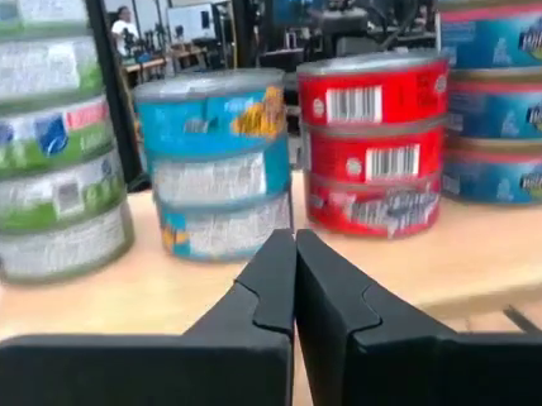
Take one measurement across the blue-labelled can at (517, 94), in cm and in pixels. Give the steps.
True span ~ 4.2 cm
Edge pixels: (516, 70), (521, 138)
Span in the image = sqrt((521 - 516)**2 + (138 - 70)**2) = 68 px
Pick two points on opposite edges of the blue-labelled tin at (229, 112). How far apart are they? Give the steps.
True span ~ 7.9 cm
Edge pixels: (140, 121), (283, 107)
Span in the image = sqrt((283 - 140)**2 + (121 - 107)**2) = 144 px
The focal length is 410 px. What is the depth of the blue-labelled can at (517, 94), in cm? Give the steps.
Distance = focal length * true span / span in the image = 410 * 4.2 / 68 = 25.3 cm
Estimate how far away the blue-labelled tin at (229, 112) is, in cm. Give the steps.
Distance = focal length * true span / span in the image = 410 * 7.9 / 144 = 22.5 cm
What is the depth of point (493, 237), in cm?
24.0
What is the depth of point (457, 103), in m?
0.263
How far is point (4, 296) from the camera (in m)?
0.228
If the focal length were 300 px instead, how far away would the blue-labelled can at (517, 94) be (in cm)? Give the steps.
Distance = focal length * true span / span in the image = 300 * 4.2 / 68 = 18.5 cm
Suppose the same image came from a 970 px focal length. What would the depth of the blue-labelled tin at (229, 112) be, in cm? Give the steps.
Distance = focal length * true span / span in the image = 970 * 7.9 / 144 = 53.2 cm
